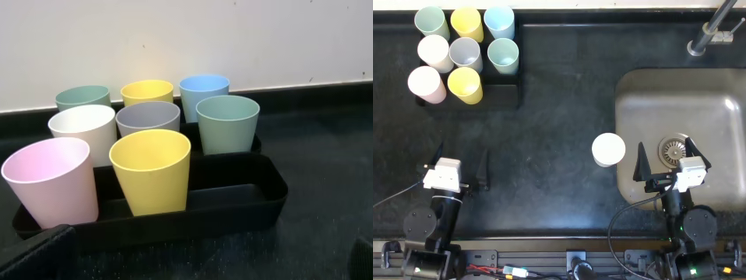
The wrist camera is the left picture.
measured fingertip distance to the pink cup near column 49, row 181: 18.2 centimetres
